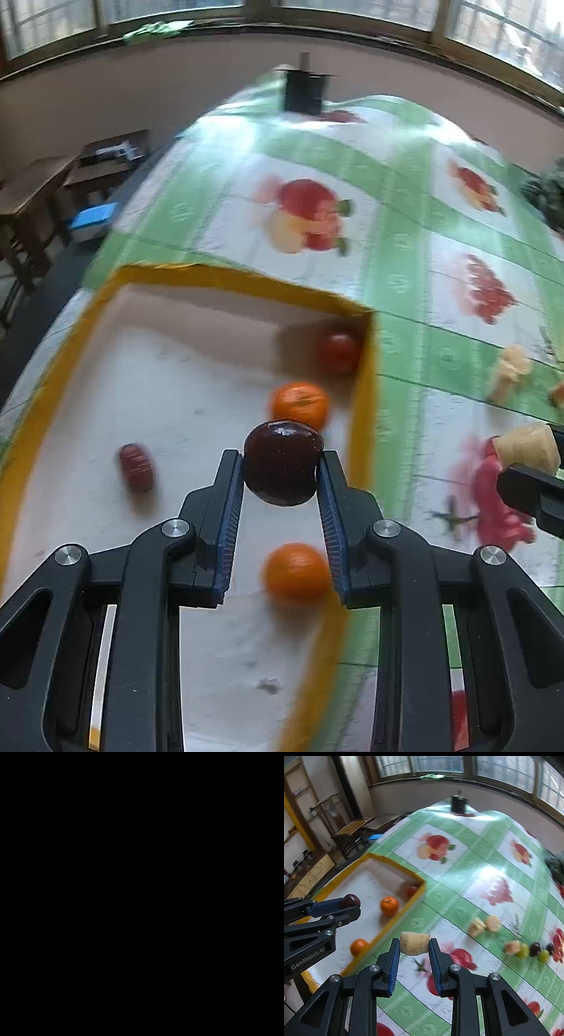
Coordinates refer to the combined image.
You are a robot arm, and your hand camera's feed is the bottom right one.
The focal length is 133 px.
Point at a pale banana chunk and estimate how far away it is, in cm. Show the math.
Location: (414, 945)
Endpoints: (413, 956), (415, 932)
Apparent span = sqrt((415 - 413)^2 + (956 - 932)^2) = 24 px
Real span: about 2.1 cm
Depth = focal length * real span / apparent span = 133 * 2.1 / 24 = 11.6 cm
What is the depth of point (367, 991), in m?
0.058
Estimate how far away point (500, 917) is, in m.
0.214
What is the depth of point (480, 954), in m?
0.192
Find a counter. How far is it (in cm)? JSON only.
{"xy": [464, 896], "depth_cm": 25.0}
